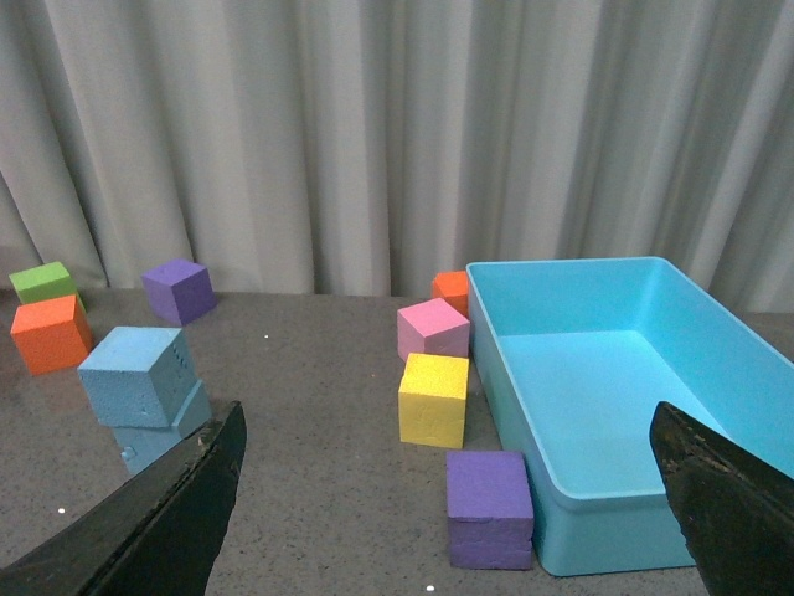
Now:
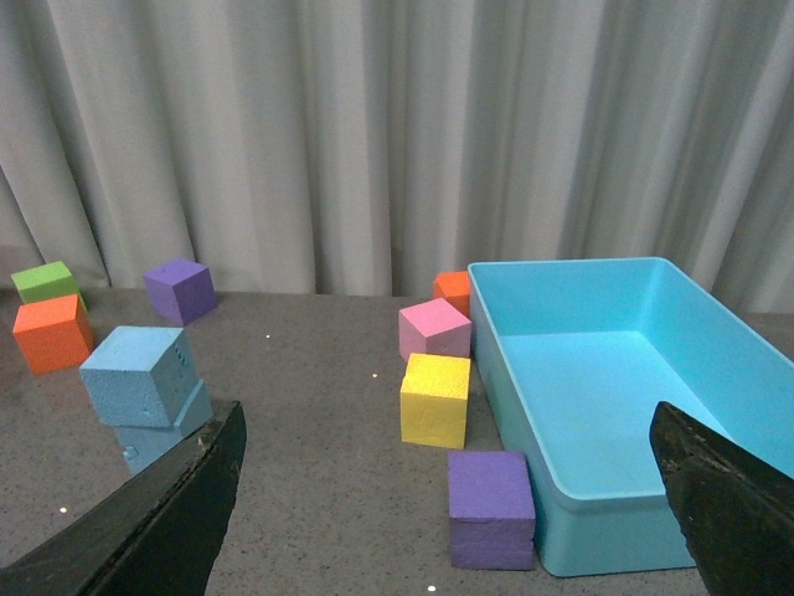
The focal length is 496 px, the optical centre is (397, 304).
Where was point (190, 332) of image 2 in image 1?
[188, 332]
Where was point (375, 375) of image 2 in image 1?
[373, 375]
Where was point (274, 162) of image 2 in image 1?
[273, 162]
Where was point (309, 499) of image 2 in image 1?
[308, 499]
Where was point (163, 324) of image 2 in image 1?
[161, 325]
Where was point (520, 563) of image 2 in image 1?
[518, 562]
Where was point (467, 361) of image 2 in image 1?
[465, 361]
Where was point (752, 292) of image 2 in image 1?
[750, 291]
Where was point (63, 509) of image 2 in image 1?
[62, 510]
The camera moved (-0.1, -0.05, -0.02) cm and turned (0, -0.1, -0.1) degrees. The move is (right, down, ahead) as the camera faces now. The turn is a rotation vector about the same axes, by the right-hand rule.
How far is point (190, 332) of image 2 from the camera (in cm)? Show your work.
Match in image 1: (188, 332)
Lens distortion: small
Without the rotation = (188, 332) rotated by (0, 0.1, 0.1) degrees = (189, 332)
Parallax in x = 189 - 190 = -1 px, too small to triangulate
Depth ≈ 62.7 cm
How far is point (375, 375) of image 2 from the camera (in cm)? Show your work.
Match in image 1: (373, 375)
Lens distortion: small
Without the rotation = (373, 375) rotated by (0, 0.1, 0.1) degrees = (374, 375)
Parallax in x = 374 - 375 = -1 px, too small to triangulate
Depth ≈ 54.9 cm
